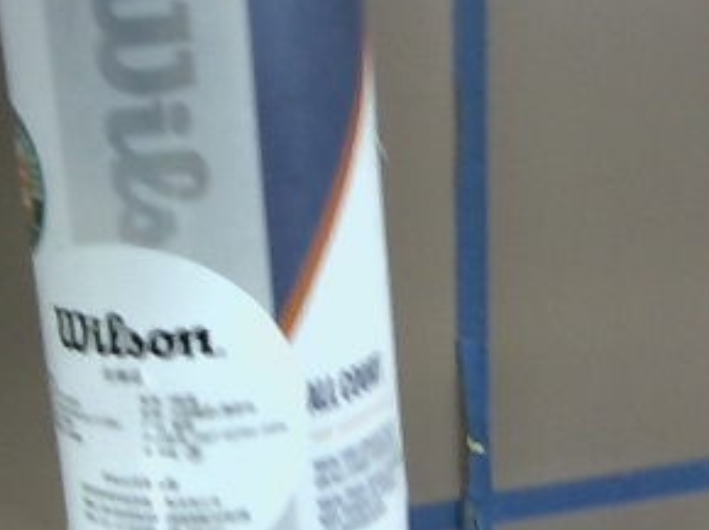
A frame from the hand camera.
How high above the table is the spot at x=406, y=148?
~0 millimetres.

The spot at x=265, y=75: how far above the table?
~78 millimetres.

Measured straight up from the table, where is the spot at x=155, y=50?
~75 millimetres.

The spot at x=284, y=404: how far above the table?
~74 millimetres.

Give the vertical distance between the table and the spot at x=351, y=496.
~70 millimetres.

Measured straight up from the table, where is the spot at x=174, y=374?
~74 millimetres.

